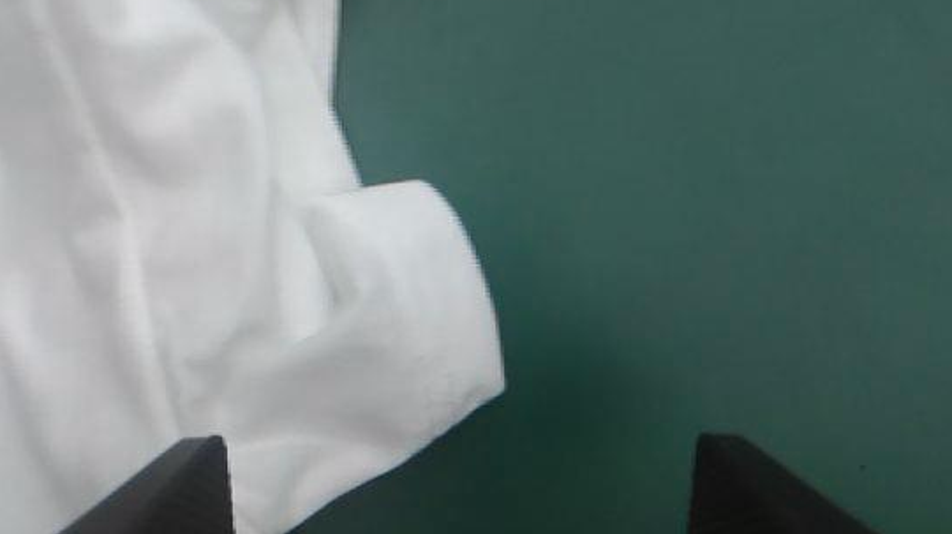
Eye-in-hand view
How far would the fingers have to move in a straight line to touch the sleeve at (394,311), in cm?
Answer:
6.6 centimeters
